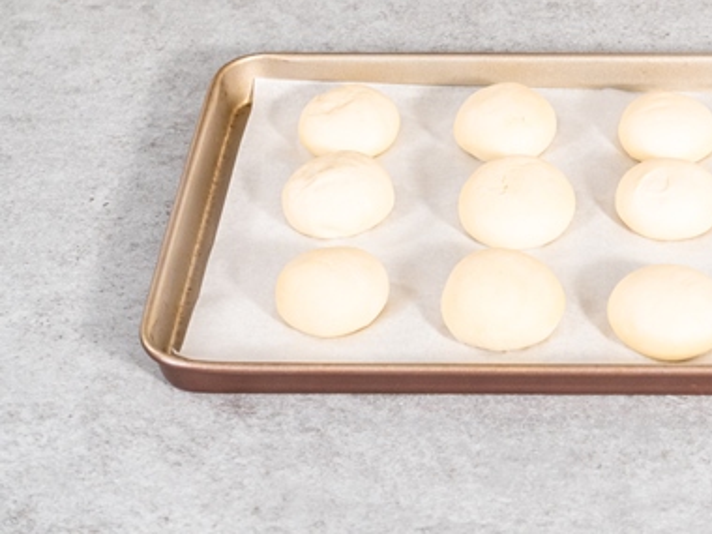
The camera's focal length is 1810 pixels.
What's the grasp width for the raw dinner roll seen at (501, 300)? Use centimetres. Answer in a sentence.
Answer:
A grasp on the raw dinner roll seen at (501, 300) requires a jaw opening of about 6.5 cm.
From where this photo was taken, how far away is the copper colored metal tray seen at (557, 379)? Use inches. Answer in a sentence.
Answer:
The camera sees the copper colored metal tray seen at (557, 379) at a depth of 36.6 in.
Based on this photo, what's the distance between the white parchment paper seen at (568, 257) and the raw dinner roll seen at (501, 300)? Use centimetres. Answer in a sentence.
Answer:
Measured in 3D, the distance from the white parchment paper seen at (568, 257) to the raw dinner roll seen at (501, 300) is 7.6 cm.
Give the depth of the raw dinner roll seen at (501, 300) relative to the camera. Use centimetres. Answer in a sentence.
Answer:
The raw dinner roll seen at (501, 300) is at a depth of 94.2 cm.
